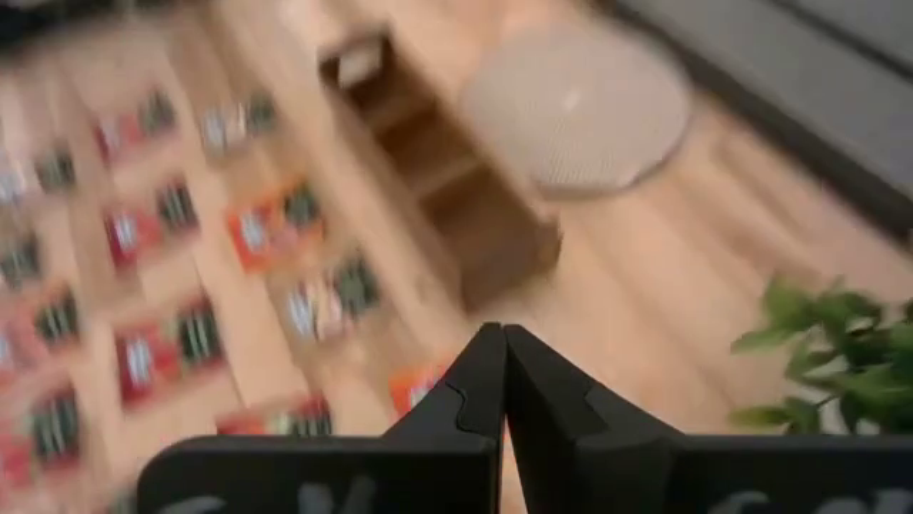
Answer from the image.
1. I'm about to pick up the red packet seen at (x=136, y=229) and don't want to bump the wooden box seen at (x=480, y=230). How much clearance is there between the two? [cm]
Approximately 14.6 cm
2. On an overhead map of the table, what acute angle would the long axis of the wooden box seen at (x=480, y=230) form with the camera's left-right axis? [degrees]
Approximately 59°
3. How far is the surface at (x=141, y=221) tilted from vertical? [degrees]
Approximately 89°
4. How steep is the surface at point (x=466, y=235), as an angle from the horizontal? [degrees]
Approximately 5°
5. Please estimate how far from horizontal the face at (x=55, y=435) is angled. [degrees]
Approximately 4°
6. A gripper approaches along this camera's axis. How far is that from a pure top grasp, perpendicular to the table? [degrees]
Approximately 28°
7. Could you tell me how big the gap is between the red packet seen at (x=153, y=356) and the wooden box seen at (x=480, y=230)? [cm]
Approximately 15.6 cm
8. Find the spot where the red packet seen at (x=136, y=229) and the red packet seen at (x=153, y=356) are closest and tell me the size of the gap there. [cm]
Approximately 5.8 cm
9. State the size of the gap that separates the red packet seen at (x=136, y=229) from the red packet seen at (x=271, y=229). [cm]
Approximately 2.6 cm
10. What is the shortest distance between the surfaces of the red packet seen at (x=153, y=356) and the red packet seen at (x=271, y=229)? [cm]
Approximately 3.6 cm
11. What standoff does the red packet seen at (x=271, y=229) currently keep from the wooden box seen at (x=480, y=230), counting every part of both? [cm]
Approximately 5.3 cm
